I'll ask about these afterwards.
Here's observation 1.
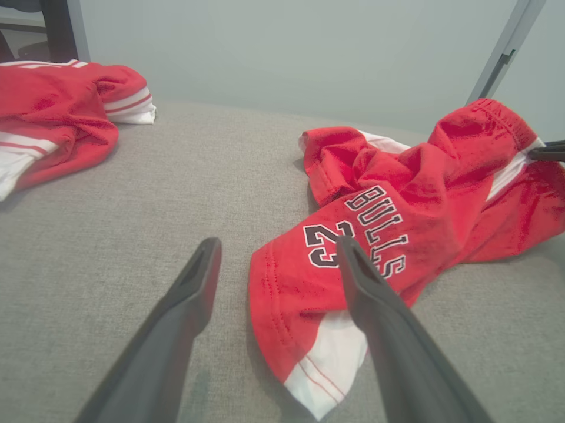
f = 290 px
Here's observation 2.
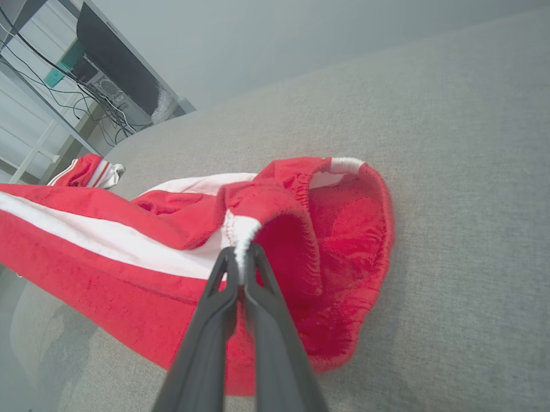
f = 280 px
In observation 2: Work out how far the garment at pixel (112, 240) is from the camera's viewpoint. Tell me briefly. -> I'd estimate 15.6cm.
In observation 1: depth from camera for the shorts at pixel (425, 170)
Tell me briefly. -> 19.9cm or so.
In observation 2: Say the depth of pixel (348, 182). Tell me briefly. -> 22.0cm.
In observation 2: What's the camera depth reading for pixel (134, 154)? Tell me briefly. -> The camera is 48.7cm from pixel (134, 154).
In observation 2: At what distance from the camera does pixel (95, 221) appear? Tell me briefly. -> Its depth is about 16.3cm.
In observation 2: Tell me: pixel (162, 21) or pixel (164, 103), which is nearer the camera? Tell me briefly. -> The nearer one is pixel (162, 21).
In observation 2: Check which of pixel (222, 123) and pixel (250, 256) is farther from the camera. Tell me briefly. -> Pixel (222, 123) is more distant.
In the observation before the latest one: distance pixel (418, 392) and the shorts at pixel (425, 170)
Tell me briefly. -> About 17.2cm, straight-line.
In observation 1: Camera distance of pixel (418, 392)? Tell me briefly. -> Roughly 5.6cm.
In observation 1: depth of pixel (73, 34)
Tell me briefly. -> I'd estimate 62.4cm.
